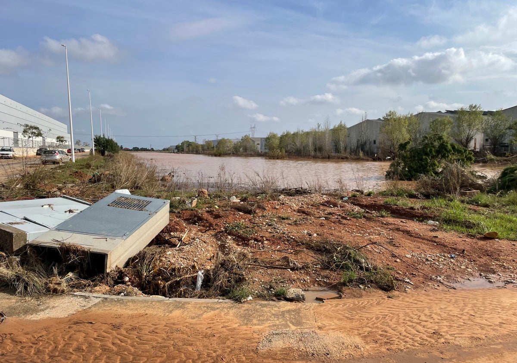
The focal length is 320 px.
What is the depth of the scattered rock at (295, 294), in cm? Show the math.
Edge pixels: (284, 297), (305, 297)
Physical span ~ 30.0 cm
Span in pixels = 305 - 284 = 21 px
Distance from the camera = focal length * physical span / span in pixels = 320 * 30.0 / 21 = 457.1 cm
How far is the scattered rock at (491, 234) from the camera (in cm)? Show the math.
Edge pixels: (483, 235), (498, 235)
Physical span ~ 35.7 cm
Span in pixels = 498 - 483 = 15 px
Distance from the camera = focal length * physical span / span in pixels = 320 * 35.7 / 15 = 761.6 cm
